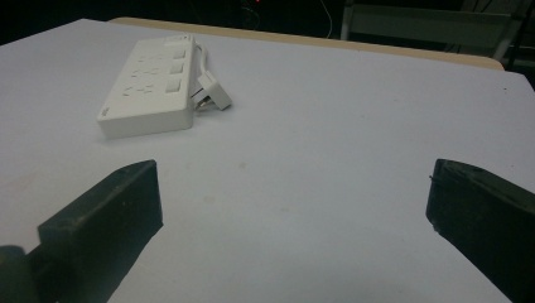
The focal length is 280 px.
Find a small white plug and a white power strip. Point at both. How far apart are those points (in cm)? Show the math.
Small white plug: at (216, 92), depth ≈ 28.5 cm
White power strip: at (148, 107), depth ≈ 27.0 cm
Offset across the image ≈ 6.7 cm
Depth offset = 28.5 - 27.0 = 1.5 cm
Distance = sqrt(offset across the image^2 + depth offset^2) = sqrt(6.7^2 + 1.5^2) = 6.9 cm
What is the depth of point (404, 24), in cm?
151.1
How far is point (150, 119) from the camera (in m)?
0.267
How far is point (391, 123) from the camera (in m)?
0.272
